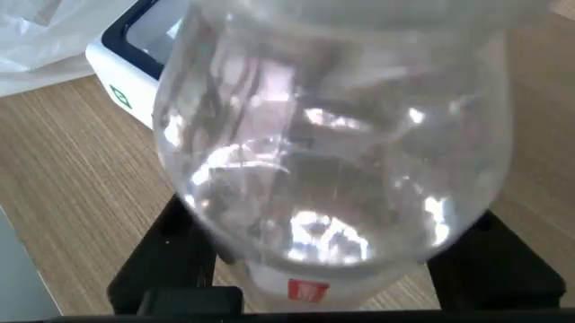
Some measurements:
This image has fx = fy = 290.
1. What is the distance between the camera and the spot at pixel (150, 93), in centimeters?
Approximately 17.4 centimeters
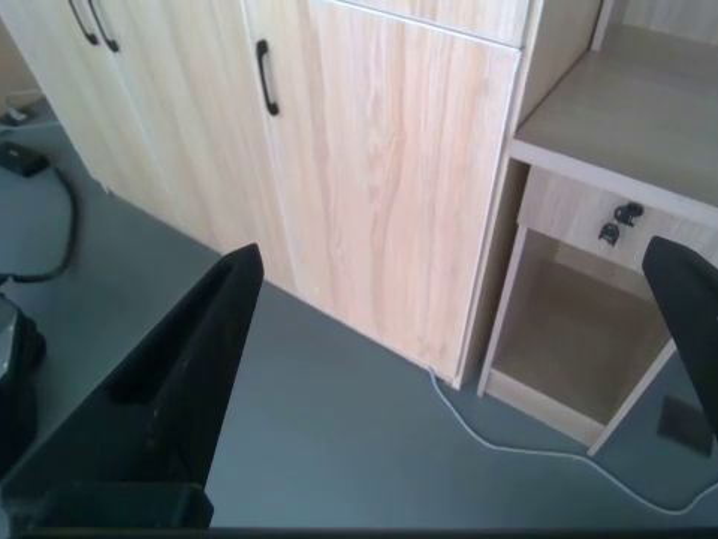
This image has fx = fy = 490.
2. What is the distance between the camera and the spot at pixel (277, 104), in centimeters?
Approximately 81.9 centimeters
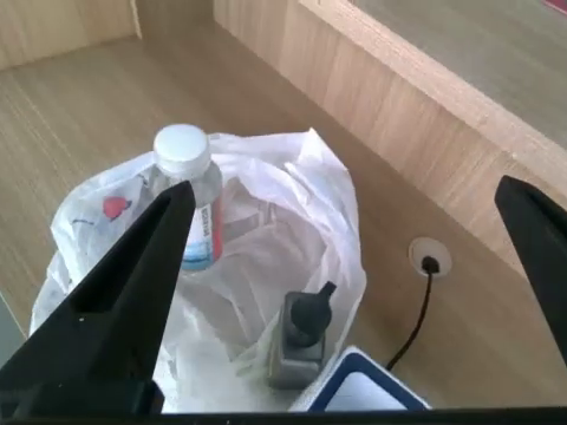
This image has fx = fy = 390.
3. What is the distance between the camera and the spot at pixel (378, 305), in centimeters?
Approximately 40.6 centimeters
